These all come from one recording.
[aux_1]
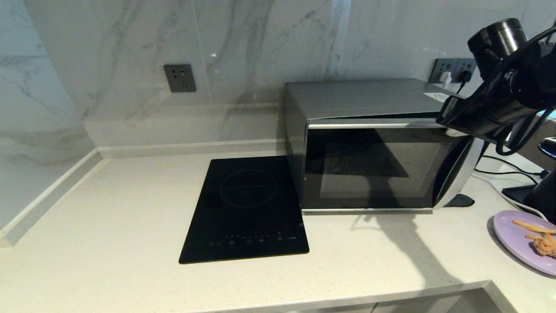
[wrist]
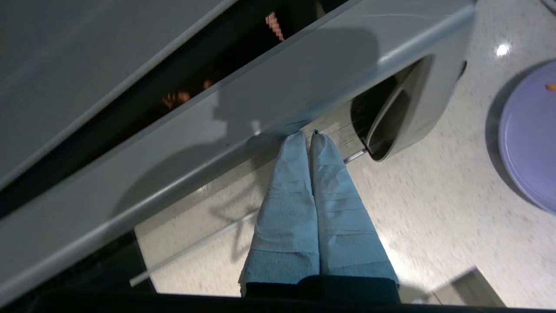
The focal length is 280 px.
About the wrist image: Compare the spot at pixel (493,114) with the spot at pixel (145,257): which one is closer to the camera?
The spot at pixel (493,114).

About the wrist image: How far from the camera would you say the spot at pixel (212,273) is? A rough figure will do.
38 centimeters.

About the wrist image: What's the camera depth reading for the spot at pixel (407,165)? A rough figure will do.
34 centimeters.

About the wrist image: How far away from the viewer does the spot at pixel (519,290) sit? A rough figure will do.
30 centimeters.

